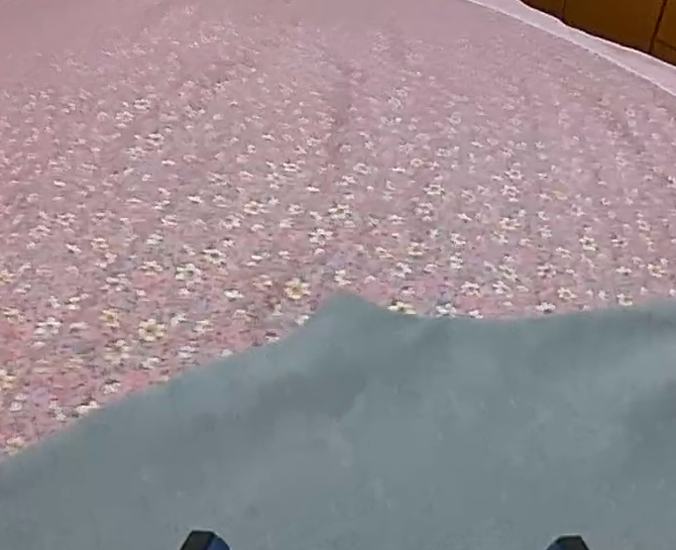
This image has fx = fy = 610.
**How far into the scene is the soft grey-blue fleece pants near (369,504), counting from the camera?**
0.175 meters

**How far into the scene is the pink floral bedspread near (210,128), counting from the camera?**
0.383 meters

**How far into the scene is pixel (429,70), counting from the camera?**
0.517 meters

